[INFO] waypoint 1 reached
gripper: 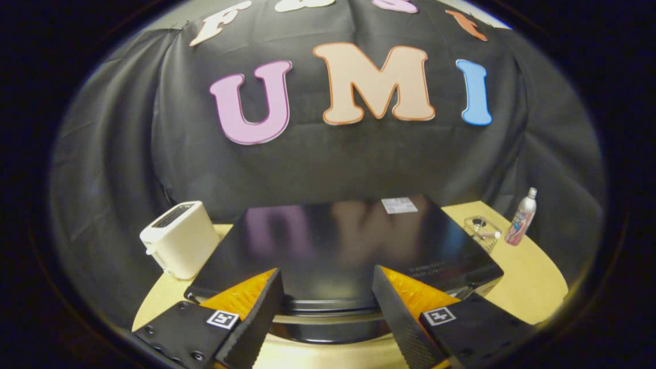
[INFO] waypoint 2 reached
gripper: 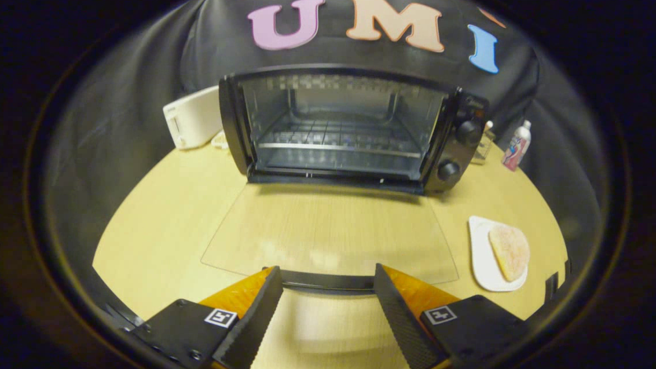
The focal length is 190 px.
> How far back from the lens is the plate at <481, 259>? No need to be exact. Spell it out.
Eighteen centimetres.
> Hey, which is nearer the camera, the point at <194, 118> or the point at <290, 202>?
The point at <290, 202>.
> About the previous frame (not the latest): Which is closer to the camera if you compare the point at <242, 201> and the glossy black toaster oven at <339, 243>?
The glossy black toaster oven at <339, 243>.
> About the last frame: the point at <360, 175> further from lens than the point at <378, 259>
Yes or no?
Yes.
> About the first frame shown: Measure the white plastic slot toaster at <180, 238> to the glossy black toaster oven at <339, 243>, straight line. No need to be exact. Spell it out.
Thirty-nine centimetres.
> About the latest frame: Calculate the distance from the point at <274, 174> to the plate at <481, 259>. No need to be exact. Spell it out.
Thirty-four centimetres.
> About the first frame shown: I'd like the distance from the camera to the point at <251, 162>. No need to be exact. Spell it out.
Sixty centimetres.
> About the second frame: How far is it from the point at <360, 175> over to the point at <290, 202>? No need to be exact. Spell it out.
Eleven centimetres.
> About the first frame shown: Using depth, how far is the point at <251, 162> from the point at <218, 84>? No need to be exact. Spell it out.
Thirty-six centimetres.
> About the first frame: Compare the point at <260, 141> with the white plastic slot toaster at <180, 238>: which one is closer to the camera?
The white plastic slot toaster at <180, 238>.
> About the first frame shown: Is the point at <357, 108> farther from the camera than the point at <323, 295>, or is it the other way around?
The point at <357, 108>.
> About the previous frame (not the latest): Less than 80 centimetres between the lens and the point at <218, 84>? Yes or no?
Yes.
